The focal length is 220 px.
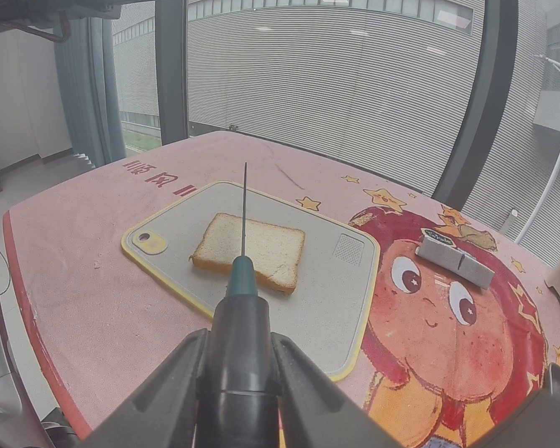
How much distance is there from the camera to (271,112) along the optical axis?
98.1cm

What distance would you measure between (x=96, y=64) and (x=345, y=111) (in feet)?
5.687

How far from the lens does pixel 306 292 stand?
0.195 meters

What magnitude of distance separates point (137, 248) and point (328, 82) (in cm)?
92.2

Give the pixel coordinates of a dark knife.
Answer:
(244, 211)

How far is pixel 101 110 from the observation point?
1198 mm

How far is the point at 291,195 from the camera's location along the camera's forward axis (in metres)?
0.343

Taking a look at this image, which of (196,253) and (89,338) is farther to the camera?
(196,253)

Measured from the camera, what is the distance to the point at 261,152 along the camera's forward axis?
491 mm

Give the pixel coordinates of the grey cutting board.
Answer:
(324,296)

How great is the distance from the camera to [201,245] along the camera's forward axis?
0.199m

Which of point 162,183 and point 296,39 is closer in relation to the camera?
point 162,183

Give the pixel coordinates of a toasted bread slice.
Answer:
(249,252)

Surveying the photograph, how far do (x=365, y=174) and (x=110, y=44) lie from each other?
74.12 inches

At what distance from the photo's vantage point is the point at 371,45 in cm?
64.8

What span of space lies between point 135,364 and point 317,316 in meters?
0.147

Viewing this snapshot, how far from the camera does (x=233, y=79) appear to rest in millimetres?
974

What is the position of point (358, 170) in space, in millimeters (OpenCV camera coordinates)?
(184, -122, 492)

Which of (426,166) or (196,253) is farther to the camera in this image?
(426,166)

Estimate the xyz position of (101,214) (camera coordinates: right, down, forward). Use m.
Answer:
(-0.238, -0.013, 0.230)
